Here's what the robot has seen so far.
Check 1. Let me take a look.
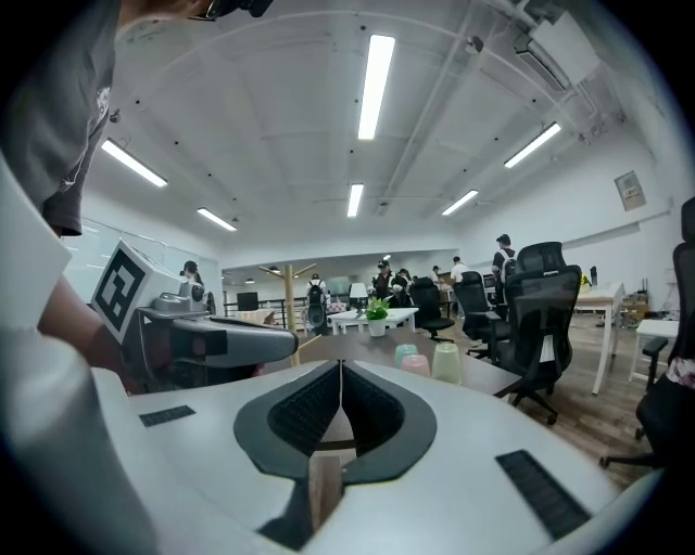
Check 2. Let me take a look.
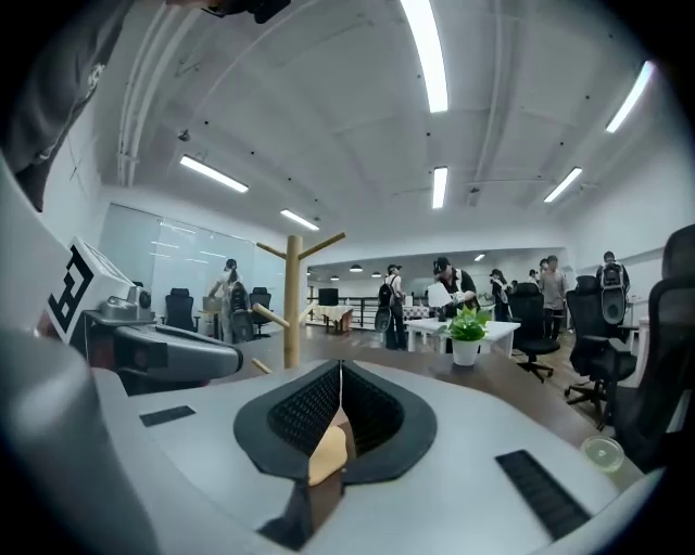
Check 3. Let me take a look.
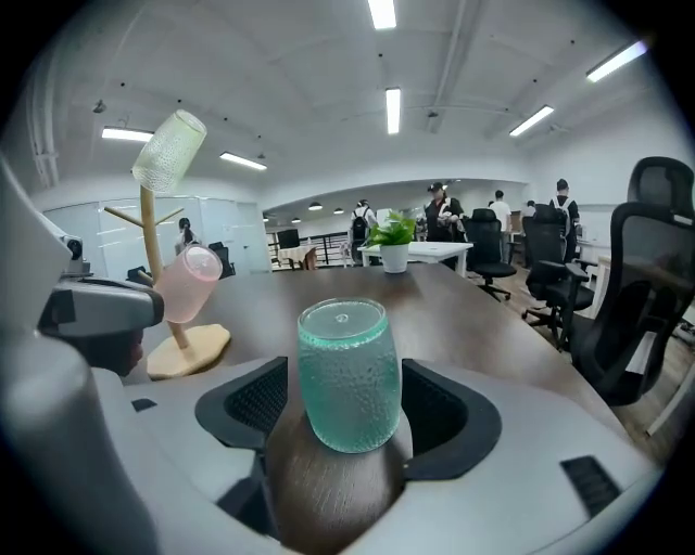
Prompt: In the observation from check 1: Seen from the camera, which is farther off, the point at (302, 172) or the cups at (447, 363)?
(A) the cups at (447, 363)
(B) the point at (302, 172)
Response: (B) the point at (302, 172)

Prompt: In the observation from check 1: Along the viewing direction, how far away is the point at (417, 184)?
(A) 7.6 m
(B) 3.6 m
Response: (B) 3.6 m

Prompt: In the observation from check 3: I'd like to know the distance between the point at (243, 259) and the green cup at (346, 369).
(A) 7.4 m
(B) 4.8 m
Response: (B) 4.8 m

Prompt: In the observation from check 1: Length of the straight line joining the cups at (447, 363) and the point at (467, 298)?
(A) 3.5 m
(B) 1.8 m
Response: (B) 1.8 m

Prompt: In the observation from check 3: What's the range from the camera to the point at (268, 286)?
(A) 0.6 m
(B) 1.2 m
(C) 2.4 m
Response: (A) 0.6 m

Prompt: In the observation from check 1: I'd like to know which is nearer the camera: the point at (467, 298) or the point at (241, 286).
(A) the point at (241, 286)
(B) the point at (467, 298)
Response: (B) the point at (467, 298)

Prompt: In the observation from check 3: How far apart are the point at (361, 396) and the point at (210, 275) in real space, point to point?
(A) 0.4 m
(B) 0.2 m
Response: (B) 0.2 m

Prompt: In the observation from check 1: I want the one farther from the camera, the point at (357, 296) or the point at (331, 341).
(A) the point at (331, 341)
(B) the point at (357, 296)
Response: (B) the point at (357, 296)

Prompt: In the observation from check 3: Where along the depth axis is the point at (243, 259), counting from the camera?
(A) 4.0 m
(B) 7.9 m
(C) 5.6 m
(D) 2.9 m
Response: (A) 4.0 m

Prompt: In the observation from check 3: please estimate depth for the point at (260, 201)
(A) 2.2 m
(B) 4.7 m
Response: (B) 4.7 m

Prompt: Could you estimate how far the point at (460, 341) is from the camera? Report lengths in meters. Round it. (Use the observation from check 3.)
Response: 0.2 m

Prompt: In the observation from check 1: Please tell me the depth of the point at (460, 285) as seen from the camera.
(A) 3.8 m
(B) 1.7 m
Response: (B) 1.7 m

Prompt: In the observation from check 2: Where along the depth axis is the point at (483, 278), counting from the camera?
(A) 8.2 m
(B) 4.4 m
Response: (B) 4.4 m

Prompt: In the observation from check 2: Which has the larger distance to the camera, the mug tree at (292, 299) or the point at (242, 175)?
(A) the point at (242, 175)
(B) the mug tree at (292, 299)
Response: (A) the point at (242, 175)

